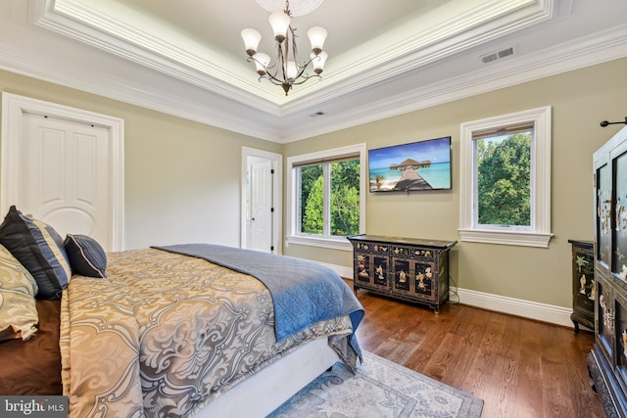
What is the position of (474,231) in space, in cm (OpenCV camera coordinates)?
(179, 25, 291)

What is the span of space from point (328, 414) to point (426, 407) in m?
0.56

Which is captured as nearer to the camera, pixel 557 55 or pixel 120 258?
pixel 120 258

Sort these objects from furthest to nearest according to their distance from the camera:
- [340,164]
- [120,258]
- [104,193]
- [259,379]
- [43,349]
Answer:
[340,164] > [104,193] > [120,258] > [259,379] > [43,349]

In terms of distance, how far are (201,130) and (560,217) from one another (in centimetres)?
439

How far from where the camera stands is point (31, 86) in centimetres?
258

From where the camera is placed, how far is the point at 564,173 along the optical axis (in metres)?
2.47

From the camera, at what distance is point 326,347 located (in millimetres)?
1652

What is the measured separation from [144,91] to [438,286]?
411cm

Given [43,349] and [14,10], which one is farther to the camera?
[14,10]

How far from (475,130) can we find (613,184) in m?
1.84

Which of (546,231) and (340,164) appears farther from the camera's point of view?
(340,164)

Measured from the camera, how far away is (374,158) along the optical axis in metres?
3.69

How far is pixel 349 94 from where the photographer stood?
11.1ft

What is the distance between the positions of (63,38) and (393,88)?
334 centimetres

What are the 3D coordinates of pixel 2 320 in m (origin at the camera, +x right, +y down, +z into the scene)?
(-0.92, 0.33, 0.77)

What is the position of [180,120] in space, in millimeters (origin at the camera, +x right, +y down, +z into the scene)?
(-1833, -1218, 3613)

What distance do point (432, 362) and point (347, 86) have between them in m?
3.01

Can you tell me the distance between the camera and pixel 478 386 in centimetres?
165

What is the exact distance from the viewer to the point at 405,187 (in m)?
3.40

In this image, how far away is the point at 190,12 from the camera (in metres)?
2.47

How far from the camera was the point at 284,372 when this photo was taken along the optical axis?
1387 mm

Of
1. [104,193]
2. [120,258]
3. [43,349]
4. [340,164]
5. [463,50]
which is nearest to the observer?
[43,349]
